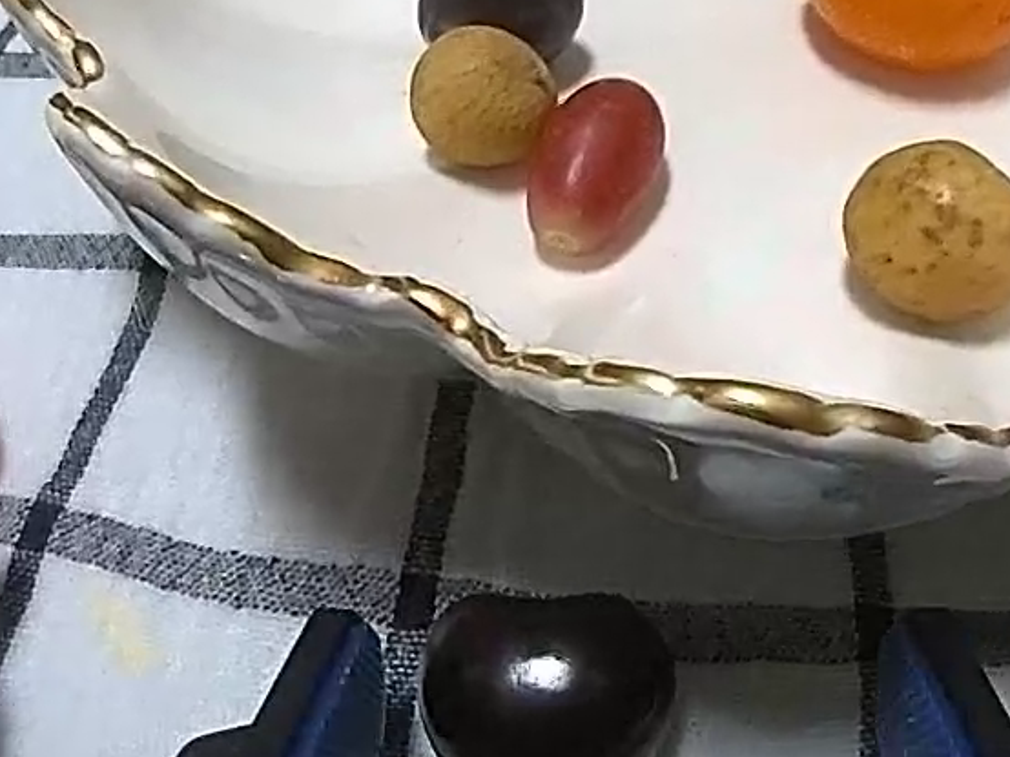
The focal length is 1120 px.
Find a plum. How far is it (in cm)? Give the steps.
Location: (551, 710)
Edges: (421, 708), (676, 712)
Size in pixels = sqrt((676 - 421)**2 + (712 - 708)**2) = 255 px
Real size ~ 2.8 cm
Distance = focal length * real size / size in pixels = 1120 * 2.8 / 255 = 12.3 cm
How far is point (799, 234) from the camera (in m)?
0.170
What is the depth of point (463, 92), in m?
0.166
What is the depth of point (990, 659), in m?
0.134
